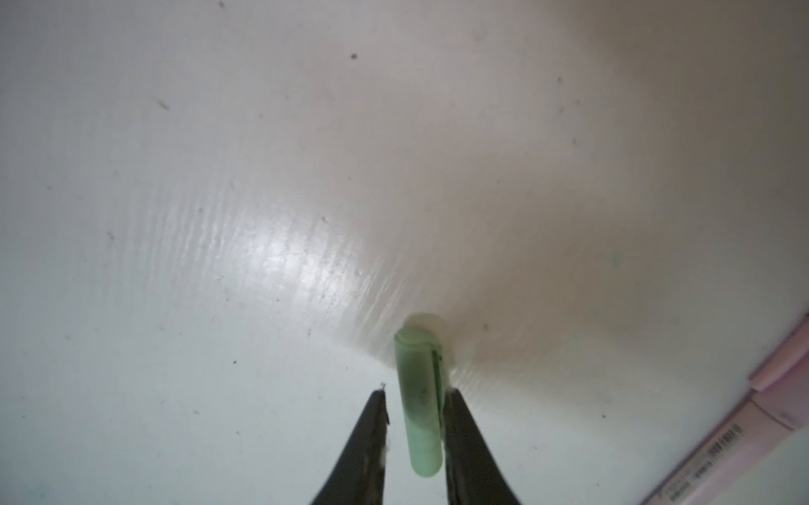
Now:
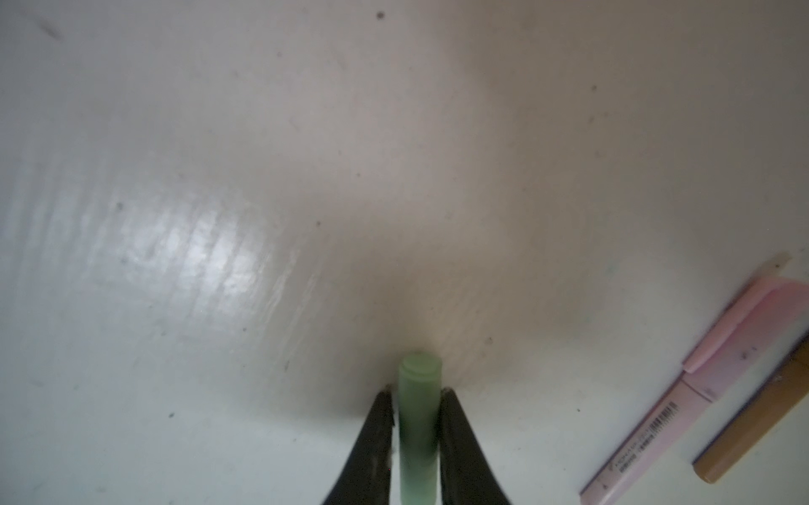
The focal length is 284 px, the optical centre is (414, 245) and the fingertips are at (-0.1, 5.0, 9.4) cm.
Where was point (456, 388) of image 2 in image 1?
[460, 384]
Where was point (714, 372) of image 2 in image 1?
[790, 393]
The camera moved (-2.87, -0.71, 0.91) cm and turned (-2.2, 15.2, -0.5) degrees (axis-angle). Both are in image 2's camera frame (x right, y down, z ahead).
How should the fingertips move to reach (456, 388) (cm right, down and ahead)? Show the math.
Match in image 1: (460, 384)
Lens distortion: small
With the camera's turn undone = (460, 384) rotated by (2.2, -15.2, 0.5) degrees = (383, 370)
Disparity in x = 383 - 456 = -73 px
Pixels from centre = 383 - 414 = -31 px
Depth = (focal length * move right - pixels from centre * move ahead) / disparity = (284 * (-2.87) - (-31) * 0.91) / (-73) = (-815.08 - (-28.21)) / (-73) = -786.87 / (-73) = 10.8 cm
Right of the camera ≈ 1.6 cm
Down from the camera ≈ 5.1 cm
From the fingertips = (right, down, depth) - fingertips = (1.6, 5.1, 10.8) - (-0.1, 5.0, 9.4) = (1.7, 0.1, 1.4) cm
Between the fingers? maybe
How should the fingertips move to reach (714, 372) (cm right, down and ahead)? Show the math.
Match in image 1: (790, 393)
Lens distortion: small
With the camera's turn undone = (790, 393) rotated by (2.2, -15.2, 0.5) degrees = (629, 349)
Disparity in x = 629 - 714 = -85 px
Pixels from centre = 629 - 414 = 215 px
Depth = (focal length * move right - pixels from centre * move ahead) / disparity = (284 * (-2.87) - 215 * 0.91) / (-85) = (-815.08 - 195.65) / (-85) = -1010.73 / (-85) = 11.9 cm
Right of the camera ≈ 12.5 cm
Down from the camera ≈ 5.0 cm
From the fingertips = (right, down, depth) - fingertips = (12.5, 5.0, 11.9) - (-0.1, 5.0, 9.4) = (12.6, 0.0, 2.5) cm
Between the fingers? no
